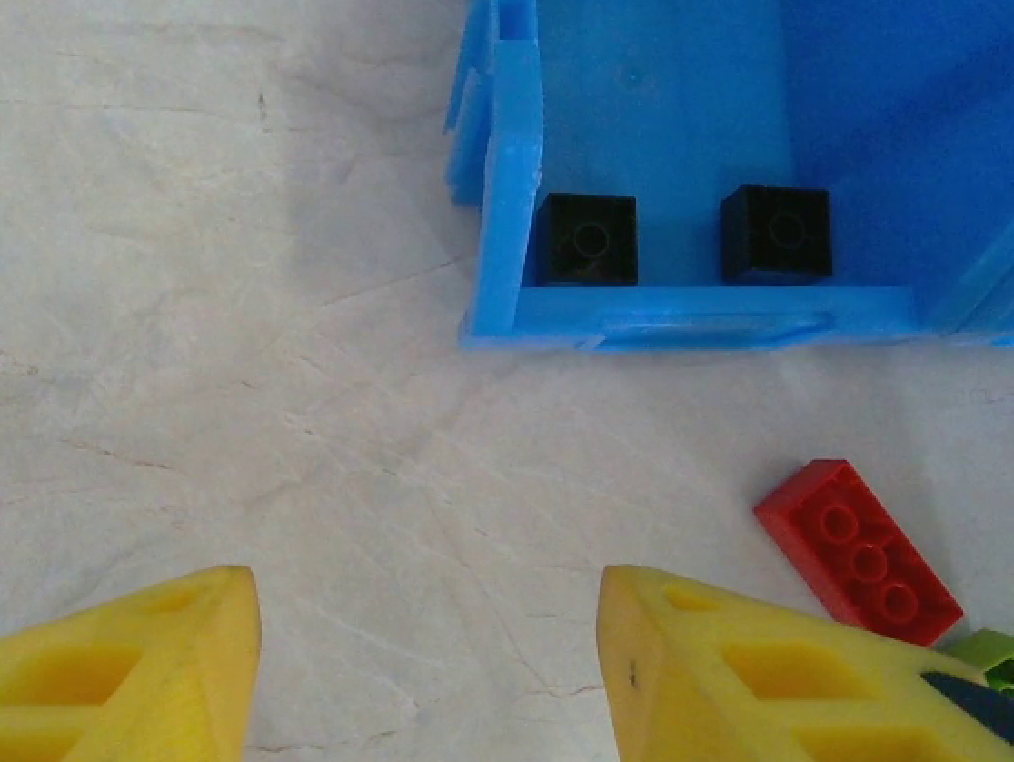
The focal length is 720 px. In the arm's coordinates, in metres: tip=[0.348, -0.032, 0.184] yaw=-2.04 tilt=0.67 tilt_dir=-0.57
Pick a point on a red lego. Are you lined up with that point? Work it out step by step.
Red lego: pixel (822, 515)
Where the gripper would land if lowered vertically: (386, 533)
Offset right in the image ≈ 0.148 m
Offset up in the image ≈ 0.005 m
Image right, in the arm's axes = (cos(yaw), sin(yaw)) = (cos(-2.04), sin(-2.04)) = (-0.452, -0.892)
Image up, in the arm's axes = (-sin(yaw), cos(yaw)) = (0.892, -0.452)
Move = offset right × image right + offset up × image up = 0.148 × (-0.452, -0.892) + 0.005 × (0.892, -0.452) = (-0.062, -0.134) m
Goal = tip + move = (0.348, -0.032) + (-0.062, -0.134) = (0.286, -0.166) m
Length of the move = √((-0.062)² + (-0.134)²) = 0.148 m
Lined up (within 0.02 m)? 0.148 ≥ 0.02, so no
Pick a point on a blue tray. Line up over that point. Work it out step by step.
Blue tray: pixel (669, 51)
Where the gripper would land if lowered vertically: (386, 533)
Offset right in the image ≈ 0.113 m
Offset up in the image ≈ 0.187 m
Image right, in the arm's axes = (cos(yaw), sin(yaw)) = (cos(-2.04), sin(-2.04)) = (-0.452, -0.892)
Image up, in the arm's axes = (-sin(yaw), cos(yaw)) = (0.892, -0.452)
Move = offset right × image right + offset up × image up = 0.113 × (-0.452, -0.892) + 0.187 × (0.892, -0.452) = (0.116, -0.185) m
Goal = tip + move = (0.348, -0.032) + (0.116, -0.185) = (0.464, -0.217) m
Length of the move = √(0.116² + (-0.185)²) = 0.218 m
Lined up before moving (within 0.02 m)? 0.218 ≥ 0.02, so no
